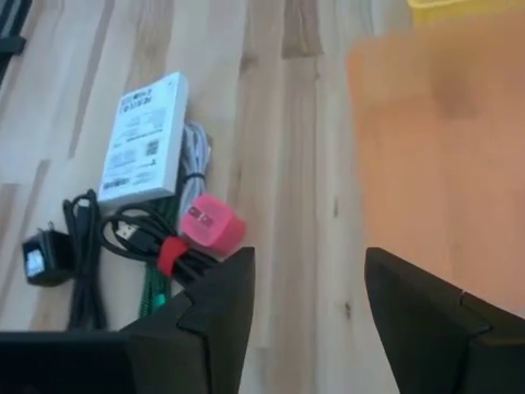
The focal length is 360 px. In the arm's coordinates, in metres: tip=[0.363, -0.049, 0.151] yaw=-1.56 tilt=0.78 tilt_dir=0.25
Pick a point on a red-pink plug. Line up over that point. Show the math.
Red-pink plug: pixel (210, 228)
Where the gripper would land: (345, 311)
Gap right in the picture ~ -0.091 m
Gap up in the picture ~ 0.057 m
Picture right, in the arm's axes = (cos(yaw), sin(yaw)) = (cos(-1.56), sin(-1.56)) = (0.011, -1.000)
Picture up, in the arm's axes = (-sin(yaw), cos(yaw)) = (1.000, 0.011)
Move = gap right * picture right + gap up * picture up = -0.091 * (0.011, -1.000) + 0.057 * (1.000, 0.011) = (0.056, 0.092) m
Goal = tip + move = (0.363, -0.049) + (0.056, 0.092) = (0.419, 0.043) m
Distance to move = sqrt(0.056**2 + 0.092**2) = 0.108 m
Already lined up (within 0.02 m)? 0.108 >= 0.02, so no
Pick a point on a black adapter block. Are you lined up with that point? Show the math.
Black adapter block: pixel (39, 259)
Where the gripper would land: (345, 311)
Gap right in the picture ~ -0.247 m
Gap up in the picture ~ 0.042 m
Picture right, in the arm's axes = (cos(yaw), sin(yaw)) = (cos(-1.56), sin(-1.56)) = (0.011, -1.000)
Picture up, in the arm's axes = (-sin(yaw), cos(yaw)) = (1.000, 0.011)
Move = gap right * picture right + gap up * picture up = -0.247 * (0.011, -1.000) + 0.042 * (1.000, 0.011) = (0.039, 0.247) m
Goal = tip + move = (0.363, -0.049) + (0.039, 0.247) = (0.402, 0.198) m
Distance to move = sqrt(0.039**2 + 0.247**2) = 0.250 m
Lined up (within 0.02 m)? 0.250 >= 0.02, so no
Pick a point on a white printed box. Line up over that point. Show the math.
White printed box: pixel (146, 138)
Where the gripper would land: (345, 311)
Gap right in the picture ~ -0.163 m
Gap up in the picture ~ 0.147 m
Picture right, in the arm's axes = (cos(yaw), sin(yaw)) = (cos(-1.56), sin(-1.56)) = (0.011, -1.000)
Picture up, in the arm's axes = (-sin(yaw), cos(yaw)) = (1.000, 0.011)
Move = gap right * picture right + gap up * picture up = -0.163 * (0.011, -1.000) + 0.147 * (1.000, 0.011) = (0.145, 0.165) m
Goal = tip + move = (0.363, -0.049) + (0.145, 0.165) = (0.508, 0.116) m
Distance to move = sqrt(0.145**2 + 0.165**2) = 0.220 m
Already lined up (within 0.02 m)? 0.220 >= 0.02, so no
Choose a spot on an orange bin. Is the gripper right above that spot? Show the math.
Orange bin: pixel (496, 164)
Where the gripper would land: (345, 311)
Gap right in the picture ~ 0.119 m
Gap up in the picture ~ 0.103 m
Picture right, in the arm's axes = (cos(yaw), sin(yaw)) = (cos(-1.56), sin(-1.56)) = (0.011, -1.000)
Picture up, in the arm's axes = (-sin(yaw), cos(yaw)) = (1.000, 0.011)
Move = gap right * picture right + gap up * picture up = 0.119 * (0.011, -1.000) + 0.103 * (1.000, 0.011) = (0.104, -0.118) m
Goal = tip + move = (0.363, -0.049) + (0.104, -0.118) = (0.467, -0.167) m
Distance to move = sqrt(0.104**2 + (-0.118)**2) = 0.157 m
Lined up (within 0.02 m)? 0.157 >= 0.02, so no
